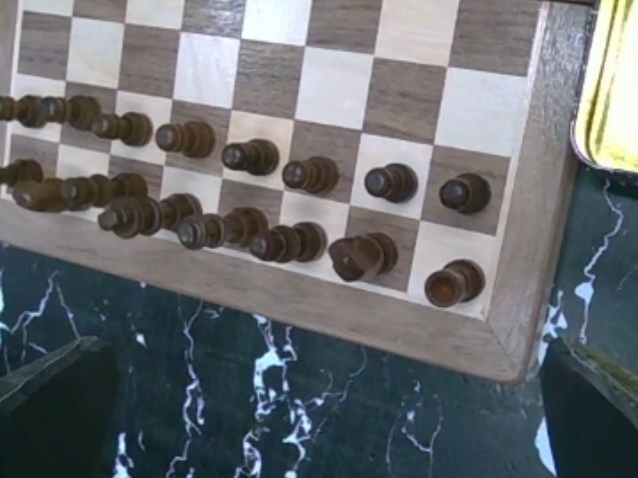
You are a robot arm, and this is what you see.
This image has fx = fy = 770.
- Camera-wise, the point at (413, 315) or the point at (249, 326), which is closer?
- the point at (413, 315)
- camera distance: the point at (429, 381) less than the point at (564, 466)? Answer yes or no.
- no
- i need the depth for the point at (381, 334)
- 12.3 inches
